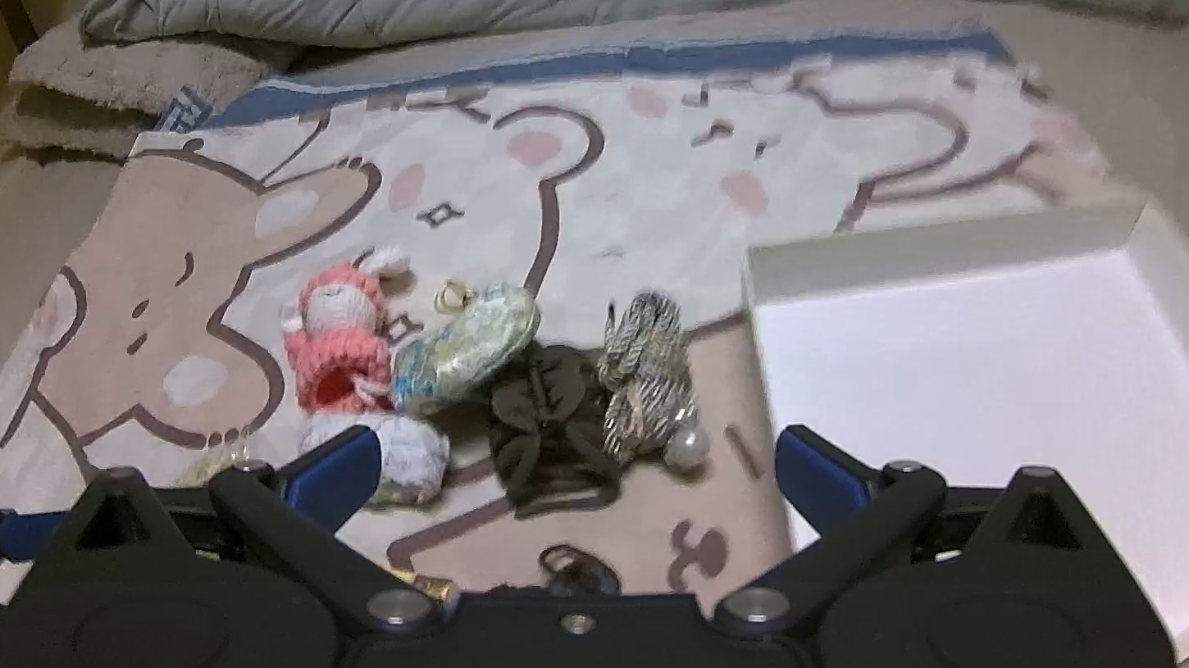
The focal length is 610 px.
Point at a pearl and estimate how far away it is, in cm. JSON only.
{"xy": [685, 448], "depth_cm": 27.3}
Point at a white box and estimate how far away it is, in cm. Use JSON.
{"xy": [1054, 338], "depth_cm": 29.0}
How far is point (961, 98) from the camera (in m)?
0.442
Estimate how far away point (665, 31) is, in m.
0.608
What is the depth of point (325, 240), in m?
0.442
